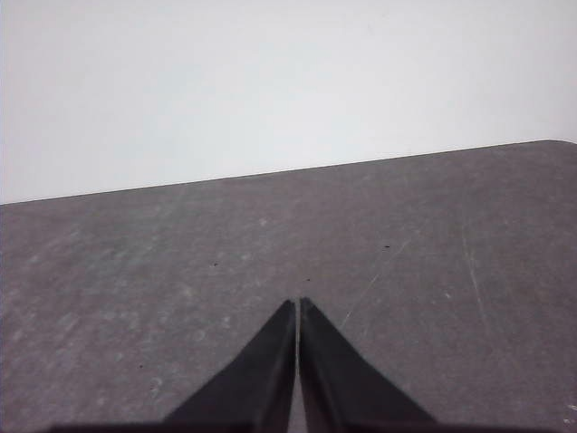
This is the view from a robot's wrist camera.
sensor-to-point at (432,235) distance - 53 cm
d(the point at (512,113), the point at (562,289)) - 41 cm
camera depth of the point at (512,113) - 72 cm
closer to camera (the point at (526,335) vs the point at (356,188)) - The point at (526,335)
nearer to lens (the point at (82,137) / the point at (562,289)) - The point at (562,289)
